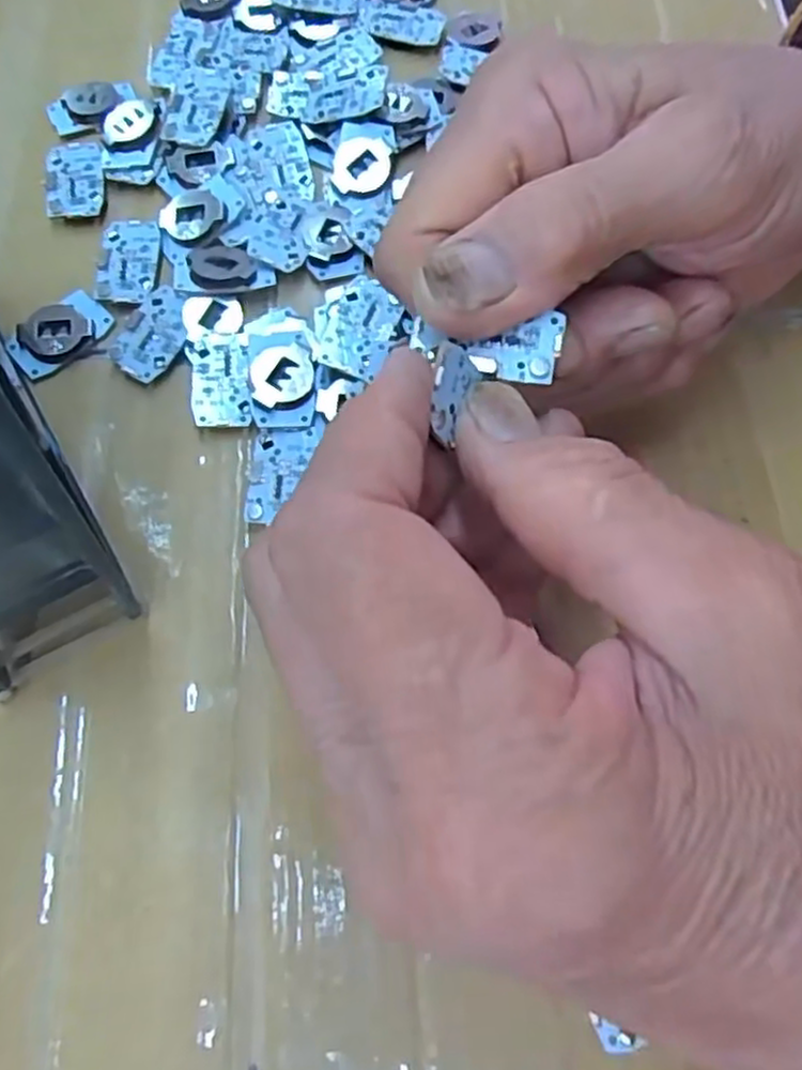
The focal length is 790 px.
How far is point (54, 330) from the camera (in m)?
0.232
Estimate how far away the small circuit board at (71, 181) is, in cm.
25.5
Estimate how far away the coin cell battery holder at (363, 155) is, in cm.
25.0
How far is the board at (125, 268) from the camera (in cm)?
24.0
